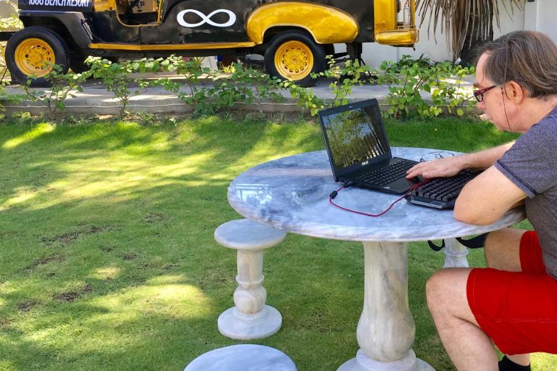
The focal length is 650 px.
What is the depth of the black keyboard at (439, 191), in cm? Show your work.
Opposite edges: (409, 192), (481, 172)
Physical size ≈ 26.1 cm
Size in the image = √((481 − 409)² + (192 − 172)²) = 75 px
Depth = focal length × physical size ÷ size in the image = 650 × 26.1 ÷ 75 = 226.2 cm
